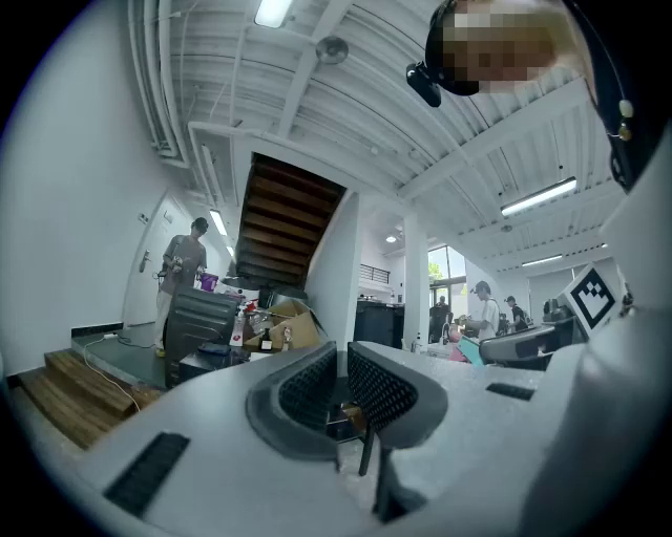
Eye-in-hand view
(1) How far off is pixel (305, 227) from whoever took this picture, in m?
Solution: 2.430 metres
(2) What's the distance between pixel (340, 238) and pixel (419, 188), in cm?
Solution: 122.9 centimetres
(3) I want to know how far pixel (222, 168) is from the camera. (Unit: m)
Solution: 1.729 metres
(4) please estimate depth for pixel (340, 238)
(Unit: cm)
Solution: 214.6 centimetres
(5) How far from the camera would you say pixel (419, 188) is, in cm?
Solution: 175.7 centimetres
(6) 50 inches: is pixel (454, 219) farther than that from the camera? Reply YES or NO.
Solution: YES
